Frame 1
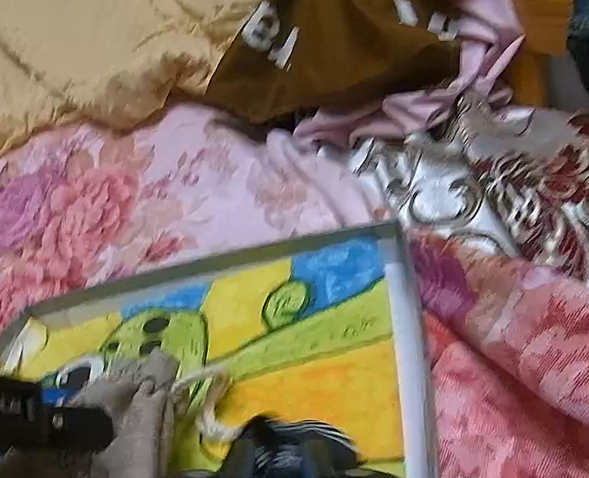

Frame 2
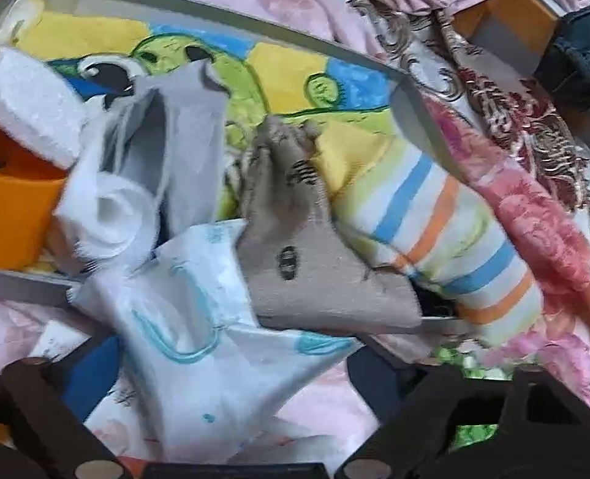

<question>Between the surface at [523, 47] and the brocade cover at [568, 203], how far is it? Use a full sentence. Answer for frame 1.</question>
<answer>Measured point to point, the brocade cover at [568, 203] and the surface at [523, 47] are 23.6cm apart.</answer>
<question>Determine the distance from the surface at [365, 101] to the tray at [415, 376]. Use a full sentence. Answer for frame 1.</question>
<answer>The real-world distance between the surface at [365, 101] and the tray at [415, 376] is approximately 28.6cm.</answer>
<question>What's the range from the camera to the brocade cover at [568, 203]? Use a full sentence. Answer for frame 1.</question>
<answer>By my estimate, the brocade cover at [568, 203] is 23.3cm from the camera.</answer>
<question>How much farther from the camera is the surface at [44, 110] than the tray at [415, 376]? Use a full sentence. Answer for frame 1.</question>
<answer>Relative to the camera, the surface at [44, 110] is deeper than the tray at [415, 376] by 40.4cm.</answer>
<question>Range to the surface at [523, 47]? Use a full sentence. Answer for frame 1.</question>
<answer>The scene depth at the surface at [523, 47] is 39.4cm.</answer>
